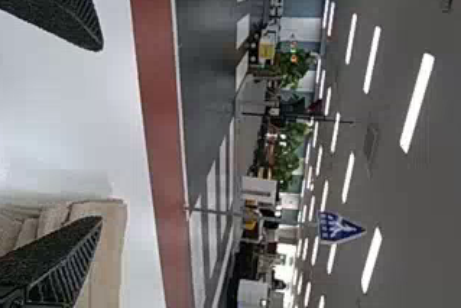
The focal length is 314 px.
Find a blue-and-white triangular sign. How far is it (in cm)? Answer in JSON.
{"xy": [338, 227], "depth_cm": 326.7}
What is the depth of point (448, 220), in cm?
297.0
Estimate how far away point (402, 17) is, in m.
4.62
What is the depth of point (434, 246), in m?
3.19
